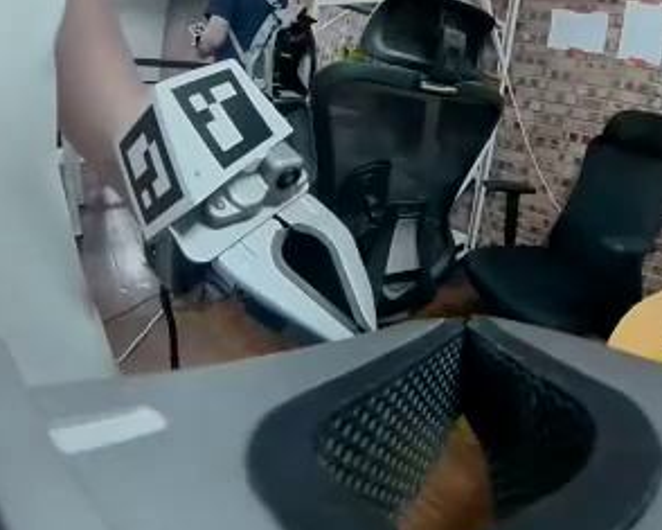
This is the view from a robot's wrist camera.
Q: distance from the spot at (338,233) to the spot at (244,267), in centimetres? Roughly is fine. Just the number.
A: 7
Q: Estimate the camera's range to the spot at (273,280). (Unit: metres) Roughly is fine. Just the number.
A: 0.20
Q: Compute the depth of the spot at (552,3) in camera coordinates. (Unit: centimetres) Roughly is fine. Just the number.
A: 101
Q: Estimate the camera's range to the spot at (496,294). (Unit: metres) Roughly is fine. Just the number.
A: 0.98
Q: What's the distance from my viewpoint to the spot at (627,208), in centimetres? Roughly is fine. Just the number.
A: 86
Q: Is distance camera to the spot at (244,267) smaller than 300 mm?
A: Yep
